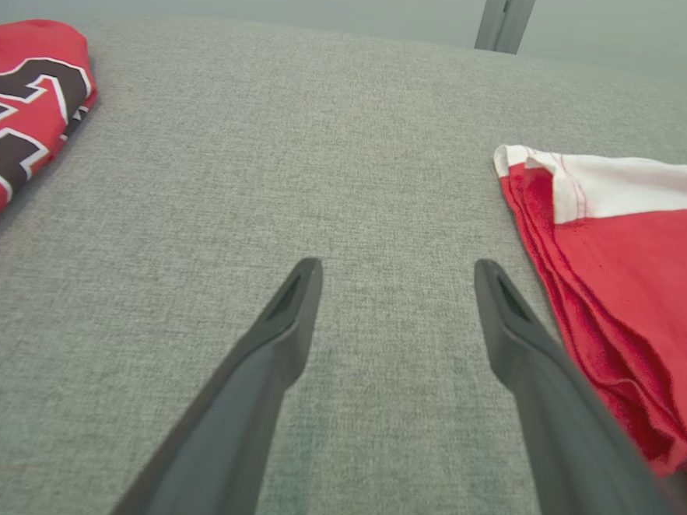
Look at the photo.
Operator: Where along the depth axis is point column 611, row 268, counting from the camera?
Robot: 5.9 inches
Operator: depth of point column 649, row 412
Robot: 4.4 inches
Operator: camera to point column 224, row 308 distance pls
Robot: 5.6 inches
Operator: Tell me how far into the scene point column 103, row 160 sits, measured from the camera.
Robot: 7.5 inches
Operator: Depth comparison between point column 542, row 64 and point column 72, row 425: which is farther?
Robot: point column 542, row 64
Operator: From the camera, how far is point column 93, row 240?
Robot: 6.3 inches
